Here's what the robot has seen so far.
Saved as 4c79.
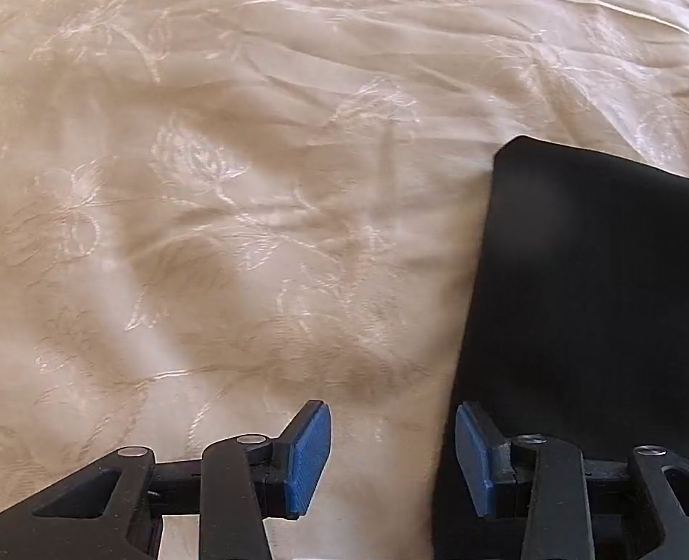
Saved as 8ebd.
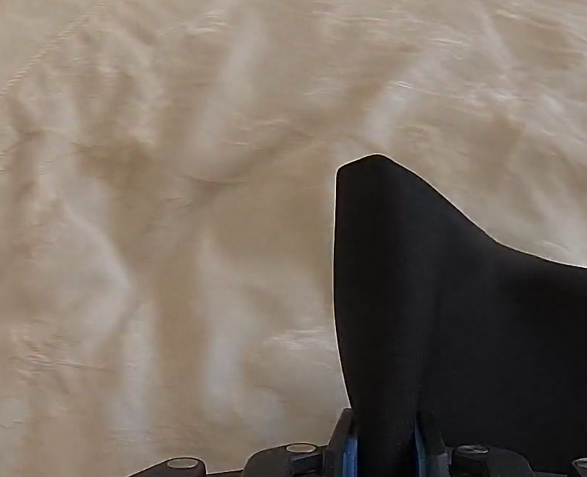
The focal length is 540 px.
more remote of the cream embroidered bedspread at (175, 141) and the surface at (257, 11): surface at (257, 11)
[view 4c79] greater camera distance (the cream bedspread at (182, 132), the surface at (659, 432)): cream bedspread at (182, 132)
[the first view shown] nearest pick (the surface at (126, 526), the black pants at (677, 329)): surface at (126, 526)
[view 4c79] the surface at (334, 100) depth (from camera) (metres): 0.280
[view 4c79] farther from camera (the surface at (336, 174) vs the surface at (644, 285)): surface at (336, 174)
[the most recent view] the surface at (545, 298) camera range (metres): 0.166
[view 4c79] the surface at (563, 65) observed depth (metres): 0.289
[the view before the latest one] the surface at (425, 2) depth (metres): 0.319
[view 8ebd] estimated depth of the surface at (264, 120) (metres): 0.358
